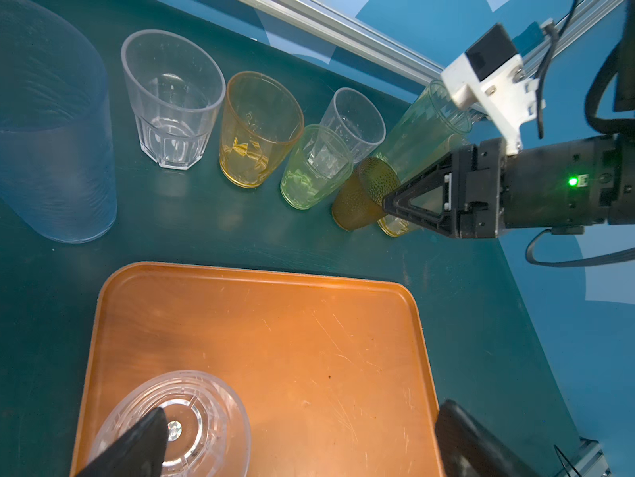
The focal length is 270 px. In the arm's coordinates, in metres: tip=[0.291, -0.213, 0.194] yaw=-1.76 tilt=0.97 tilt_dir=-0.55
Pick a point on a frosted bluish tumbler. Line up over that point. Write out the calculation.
Frosted bluish tumbler: at (28, 136)
Going straight down, the gripper lands at: (231, 405)
Error right in the picture ≈ -0.118 m
Error up in the picture ≈ 0.109 m
Picture right, in the arm's axes = (cos(yaw), sin(yaw)) = (cos(-1.76), sin(-1.76)) = (-0.188, -0.982)
Picture up, in the arm's axes = (-sin(yaw), cos(yaw)) = (0.982, -0.188)
Move = error right * picture right + error up * picture up = -0.118 * (-0.188, -0.982) + 0.109 * (0.982, -0.188) = (0.129, 0.095) m
Goal = tip + move = (0.291, -0.213) + (0.129, 0.095) = (0.420, -0.118) m
Length of the move = sqrt(0.129^2 + 0.095^2) = 0.160 m
Already lined up (within 0.02 m)? 0.160 >= 0.02, so no
